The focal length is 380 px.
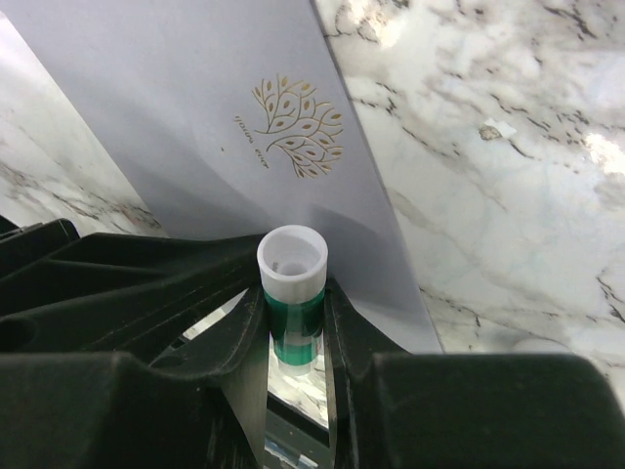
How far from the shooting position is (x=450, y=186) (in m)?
0.103

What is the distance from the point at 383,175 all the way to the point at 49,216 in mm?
210

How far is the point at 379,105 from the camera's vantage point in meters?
0.097

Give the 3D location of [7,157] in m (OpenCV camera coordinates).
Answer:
(-0.162, -0.041, 0.199)

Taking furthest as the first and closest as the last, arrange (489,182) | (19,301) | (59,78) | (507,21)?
(59,78), (19,301), (489,182), (507,21)

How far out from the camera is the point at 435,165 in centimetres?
10.1

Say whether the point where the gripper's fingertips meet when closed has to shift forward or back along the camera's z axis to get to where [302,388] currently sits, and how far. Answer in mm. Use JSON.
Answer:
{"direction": "forward", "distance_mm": 76}

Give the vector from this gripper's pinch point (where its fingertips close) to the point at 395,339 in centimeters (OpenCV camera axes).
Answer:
(3.9, 2.2, 0.7)

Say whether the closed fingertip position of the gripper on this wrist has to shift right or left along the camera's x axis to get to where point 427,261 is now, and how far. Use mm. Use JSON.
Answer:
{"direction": "right", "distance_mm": 42}

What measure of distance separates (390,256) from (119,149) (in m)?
0.115

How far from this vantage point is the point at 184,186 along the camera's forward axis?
150 mm

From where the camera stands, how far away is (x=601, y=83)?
7.5 centimetres

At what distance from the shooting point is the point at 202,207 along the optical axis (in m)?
0.154

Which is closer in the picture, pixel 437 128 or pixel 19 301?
pixel 437 128

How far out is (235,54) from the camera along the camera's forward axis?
104mm

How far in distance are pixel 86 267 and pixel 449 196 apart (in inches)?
4.77

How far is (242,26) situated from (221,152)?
0.141ft

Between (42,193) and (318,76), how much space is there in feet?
0.616

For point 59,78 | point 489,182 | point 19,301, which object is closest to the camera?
point 489,182

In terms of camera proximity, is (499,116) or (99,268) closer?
(499,116)

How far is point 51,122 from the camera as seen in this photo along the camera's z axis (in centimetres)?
16.2

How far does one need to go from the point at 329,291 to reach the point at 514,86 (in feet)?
0.262

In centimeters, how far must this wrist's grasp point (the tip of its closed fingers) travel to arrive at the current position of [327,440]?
17.1

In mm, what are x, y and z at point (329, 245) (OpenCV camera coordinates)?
(5, 3, 137)

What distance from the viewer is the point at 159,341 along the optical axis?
0.119m

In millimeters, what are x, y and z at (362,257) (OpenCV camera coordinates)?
(17, 7, 134)

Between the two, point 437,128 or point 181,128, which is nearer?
point 437,128
